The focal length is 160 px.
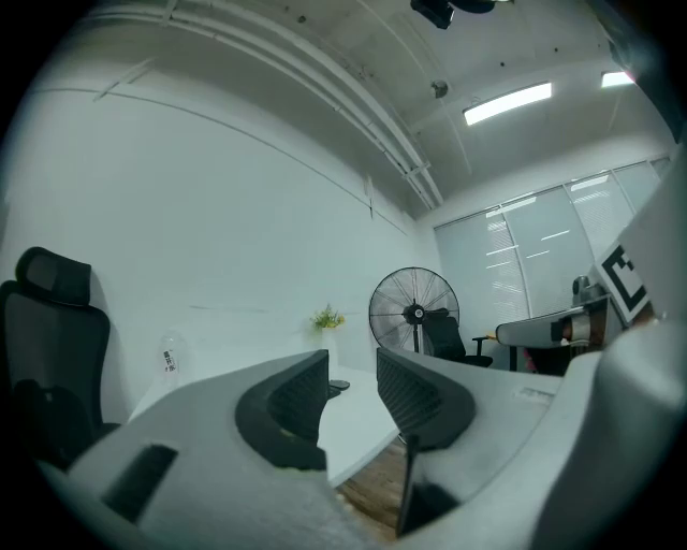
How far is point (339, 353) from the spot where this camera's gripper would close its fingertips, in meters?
0.960

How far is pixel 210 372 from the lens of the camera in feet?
1.561

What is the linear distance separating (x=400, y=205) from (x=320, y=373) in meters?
2.633

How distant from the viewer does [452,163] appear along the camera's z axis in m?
2.213

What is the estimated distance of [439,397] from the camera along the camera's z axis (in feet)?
0.174

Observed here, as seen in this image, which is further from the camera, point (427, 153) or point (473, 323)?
point (427, 153)

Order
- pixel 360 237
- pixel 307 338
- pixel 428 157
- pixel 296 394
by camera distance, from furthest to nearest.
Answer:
pixel 428 157
pixel 360 237
pixel 307 338
pixel 296 394

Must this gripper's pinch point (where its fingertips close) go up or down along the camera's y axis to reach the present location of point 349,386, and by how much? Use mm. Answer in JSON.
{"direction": "down", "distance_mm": 378}

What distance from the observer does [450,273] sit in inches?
83.24

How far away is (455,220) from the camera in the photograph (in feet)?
7.038

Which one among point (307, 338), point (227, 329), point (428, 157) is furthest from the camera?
point (428, 157)

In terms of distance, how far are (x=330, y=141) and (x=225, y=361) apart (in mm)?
2001

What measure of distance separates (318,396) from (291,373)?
0.035 meters

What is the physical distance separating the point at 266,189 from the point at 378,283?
3.641 feet

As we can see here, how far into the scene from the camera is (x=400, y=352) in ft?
0.323

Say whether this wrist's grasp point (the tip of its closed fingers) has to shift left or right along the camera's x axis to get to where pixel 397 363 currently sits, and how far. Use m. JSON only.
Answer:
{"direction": "right", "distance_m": 0.022}

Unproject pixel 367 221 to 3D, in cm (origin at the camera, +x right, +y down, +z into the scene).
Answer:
(20.4, -50.0, 152.0)

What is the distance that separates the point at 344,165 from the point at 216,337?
5.694ft

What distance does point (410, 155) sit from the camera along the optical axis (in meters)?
1.509

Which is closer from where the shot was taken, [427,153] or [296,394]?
[296,394]

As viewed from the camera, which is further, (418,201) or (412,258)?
(418,201)

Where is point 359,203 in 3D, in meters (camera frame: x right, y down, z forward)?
(0.121, -0.678, 1.497)

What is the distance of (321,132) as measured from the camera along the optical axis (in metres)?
1.364

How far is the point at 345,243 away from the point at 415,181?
148.7 cm

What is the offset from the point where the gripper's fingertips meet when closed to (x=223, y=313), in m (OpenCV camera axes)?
(-0.526, 0.115, 0.470)

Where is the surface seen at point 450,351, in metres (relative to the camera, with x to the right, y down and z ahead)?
(1.179, 0.893, 1.556)

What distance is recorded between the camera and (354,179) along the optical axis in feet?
5.103
